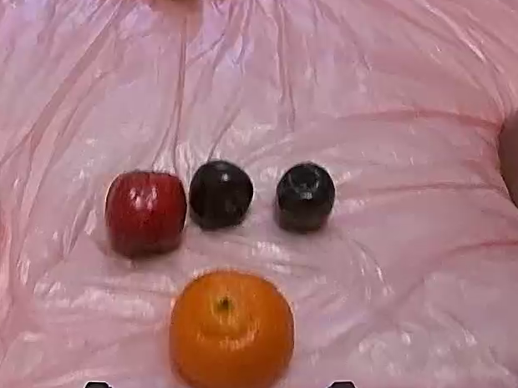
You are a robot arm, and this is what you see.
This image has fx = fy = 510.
(1) Jaw opening for the small red fruit (inches)?
Solution: around 1.3 in
(2) Which of the small red fruit and the orange is at the greater distance from the camera?
Solution: the small red fruit
